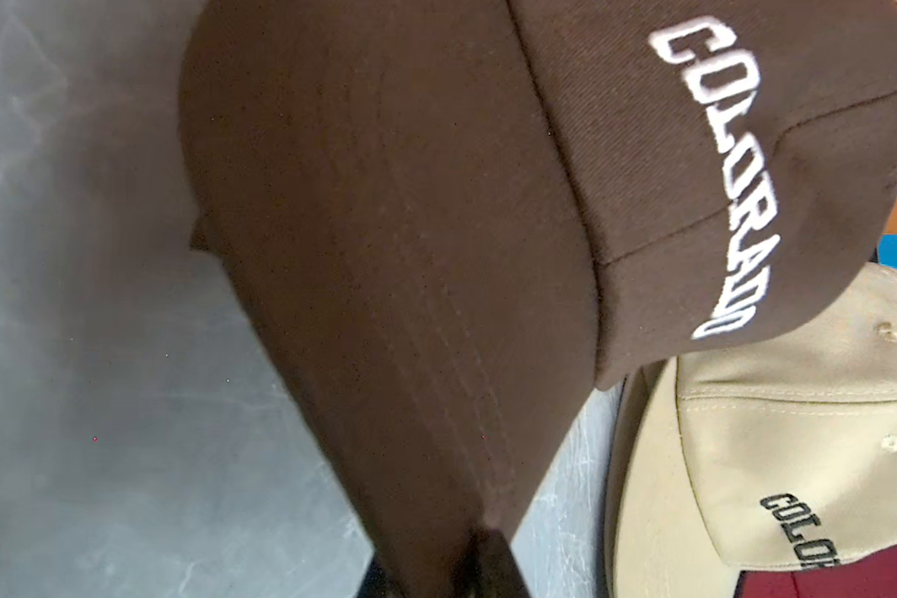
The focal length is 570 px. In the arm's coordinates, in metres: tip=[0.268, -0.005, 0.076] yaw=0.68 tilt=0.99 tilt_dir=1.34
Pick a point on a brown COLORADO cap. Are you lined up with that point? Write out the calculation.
Brown COLORADO cap: pixel (550, 83)
Going straight down, the gripper lands at: (250, 481)
Gap right in the picture ≈ 0.032 m
Gap up in the picture ≈ 0.083 m
Picture right, in the arm's axes = (cos(yaw), sin(yaw)) = (cos(0.68), sin(0.68)) = (0.778, 0.629)
Picture up, in the arm's axes = (-sin(yaw), cos(yaw)) = (-0.629, 0.778)
Move = gap right × picture right + gap up × picture up = 0.032 × (0.778, 0.629) + 0.083 × (-0.629, 0.778) = (-0.027, 0.085) m
Target = tip + move = (0.268, -0.005) + (-0.027, 0.085) = (0.241, 0.080) m
Distance to move = √((-0.027)² + 0.085²) = 0.089 m
Lined up (within 0.02 m)? 0.089 ≥ 0.02, so no
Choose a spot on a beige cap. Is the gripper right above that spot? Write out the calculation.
Beige cap: pixel (813, 442)
Going straight down, the gripper lands at: (250, 481)
Gap right in the picture ≈ 0.232 m
Gap up in the picture ≈ -0.026 m (measured parallel to the ground, though from here the point appears above the landing spot)
Picture right, in the arm's axes = (cos(yaw), sin(yaw)) = (cos(0.68), sin(0.68)) = (0.778, 0.629)
Picture up, in the arm's axes = (-sin(yaw), cos(yaw)) = (-0.629, 0.778)
Move = gap right × picture right + gap up × picture up = 0.232 × (0.778, 0.629) + (-0.026) × (-0.629, 0.778) = (0.197, 0.126) m
Target = tip + move = (0.268, -0.005) + (0.197, 0.126) = (0.465, 0.121) m
Distance to move = √(0.197² + 0.126²) = 0.234 m
Lined up (within 0.02 m)? 0.234 ≥ 0.02, so no
